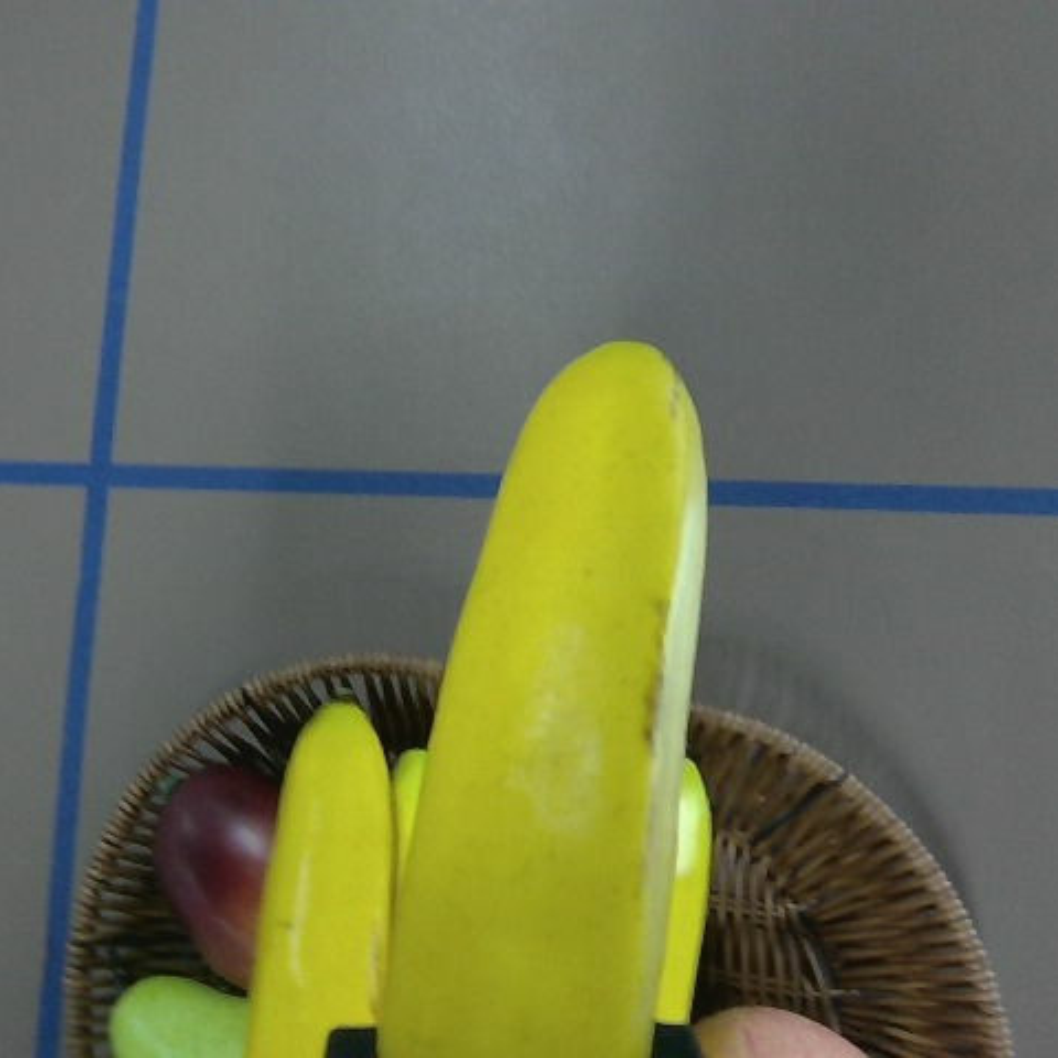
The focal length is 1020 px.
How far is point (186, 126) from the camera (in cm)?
46.1
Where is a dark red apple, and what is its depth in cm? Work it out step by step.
Location: (214, 832)
Edges: (196, 944), (226, 766)
Span in pixels = √((226 - 196)² + (944 - 766)²) = 181 px
Actual span ≈ 6.0 cm
Depth = focal length × actual span / span in pixels = 1020 × 6.0 / 181 = 33.8 cm
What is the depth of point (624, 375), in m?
0.17
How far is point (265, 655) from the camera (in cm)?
41.9
